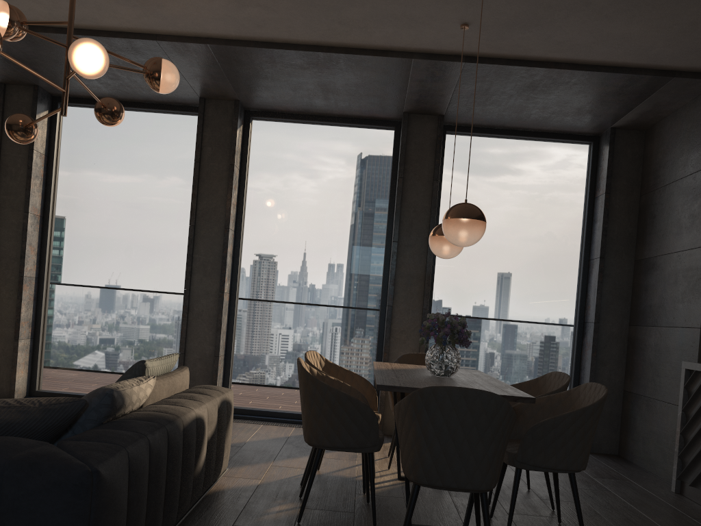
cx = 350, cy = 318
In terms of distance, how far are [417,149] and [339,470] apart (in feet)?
10.1

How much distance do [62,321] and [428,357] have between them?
13.5 ft

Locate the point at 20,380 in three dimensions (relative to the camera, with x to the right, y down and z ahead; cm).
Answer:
(-316, 59, 579)

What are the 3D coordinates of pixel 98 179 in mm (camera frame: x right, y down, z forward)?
(-2493, -1380, 5990)

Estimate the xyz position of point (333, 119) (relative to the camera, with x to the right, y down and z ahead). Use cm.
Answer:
(-17, -193, 588)

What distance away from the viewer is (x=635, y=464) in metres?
5.24

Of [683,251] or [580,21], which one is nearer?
[580,21]

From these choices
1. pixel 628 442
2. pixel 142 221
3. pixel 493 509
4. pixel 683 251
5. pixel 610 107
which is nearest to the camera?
pixel 493 509

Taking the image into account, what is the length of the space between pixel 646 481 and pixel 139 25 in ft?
16.7

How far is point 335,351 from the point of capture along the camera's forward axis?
593 cm

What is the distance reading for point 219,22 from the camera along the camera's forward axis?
4.24 meters

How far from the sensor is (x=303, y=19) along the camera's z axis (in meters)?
4.09

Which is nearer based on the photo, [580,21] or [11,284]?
[580,21]

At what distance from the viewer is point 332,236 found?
19.5 feet

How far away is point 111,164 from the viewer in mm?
5985

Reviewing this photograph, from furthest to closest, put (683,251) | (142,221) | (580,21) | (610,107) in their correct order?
(142,221), (610,107), (683,251), (580,21)

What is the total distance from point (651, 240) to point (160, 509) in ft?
15.4

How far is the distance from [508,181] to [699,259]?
1.96 metres

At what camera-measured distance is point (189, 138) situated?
5964 mm

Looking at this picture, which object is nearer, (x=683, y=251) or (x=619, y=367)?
(x=683, y=251)

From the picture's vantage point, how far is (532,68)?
444 cm

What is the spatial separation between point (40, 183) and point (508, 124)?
453 cm

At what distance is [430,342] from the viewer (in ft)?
19.4
